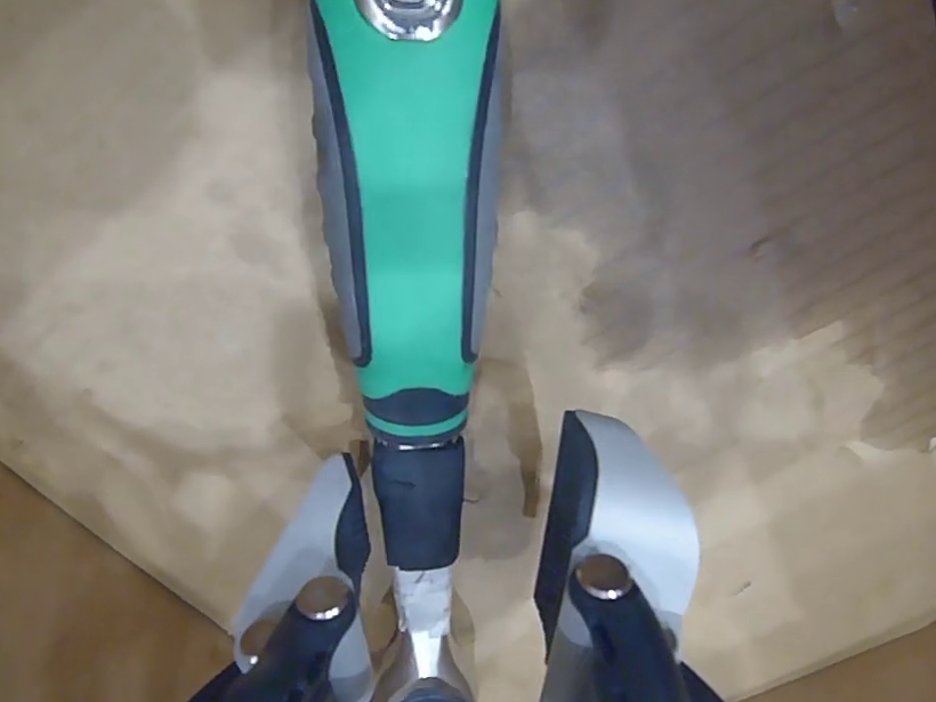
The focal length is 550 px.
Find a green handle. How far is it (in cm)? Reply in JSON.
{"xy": [408, 117], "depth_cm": 7.5}
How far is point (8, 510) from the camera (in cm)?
12.9
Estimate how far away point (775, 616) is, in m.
0.183
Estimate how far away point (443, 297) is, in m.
0.089
